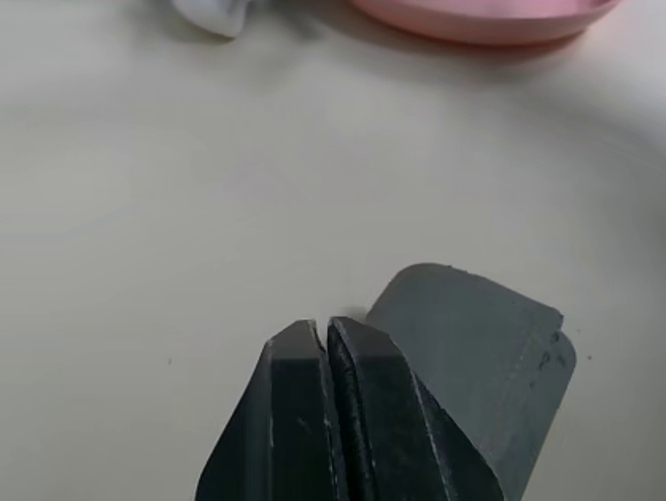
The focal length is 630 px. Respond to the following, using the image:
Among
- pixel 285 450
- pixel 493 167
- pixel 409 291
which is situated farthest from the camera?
pixel 493 167

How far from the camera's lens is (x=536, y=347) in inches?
7.17

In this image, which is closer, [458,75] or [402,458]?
[402,458]

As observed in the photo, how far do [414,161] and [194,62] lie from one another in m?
0.13

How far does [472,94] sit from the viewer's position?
32.9cm

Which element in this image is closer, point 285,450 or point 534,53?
point 285,450

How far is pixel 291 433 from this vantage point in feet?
0.21

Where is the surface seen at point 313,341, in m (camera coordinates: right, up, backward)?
(-0.003, -0.012, -0.084)

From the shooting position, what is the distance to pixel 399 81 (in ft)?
1.08

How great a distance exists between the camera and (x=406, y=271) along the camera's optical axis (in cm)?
20.3

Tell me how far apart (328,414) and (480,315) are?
127 mm

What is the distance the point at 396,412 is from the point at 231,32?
0.32 metres

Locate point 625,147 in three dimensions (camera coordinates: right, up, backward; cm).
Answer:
(13.4, 4.7, -30.8)

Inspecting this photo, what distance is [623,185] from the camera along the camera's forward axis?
28.7 cm

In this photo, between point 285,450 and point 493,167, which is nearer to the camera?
point 285,450

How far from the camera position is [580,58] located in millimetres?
361

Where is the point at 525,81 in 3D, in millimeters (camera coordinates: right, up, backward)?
(98, 87, -342)

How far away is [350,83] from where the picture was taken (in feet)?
1.07

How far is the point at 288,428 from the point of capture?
0.07 m

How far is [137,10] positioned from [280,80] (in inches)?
4.35

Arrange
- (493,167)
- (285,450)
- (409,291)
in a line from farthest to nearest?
(493,167)
(409,291)
(285,450)

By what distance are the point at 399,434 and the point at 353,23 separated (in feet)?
1.11

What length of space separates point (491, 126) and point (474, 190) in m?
0.05
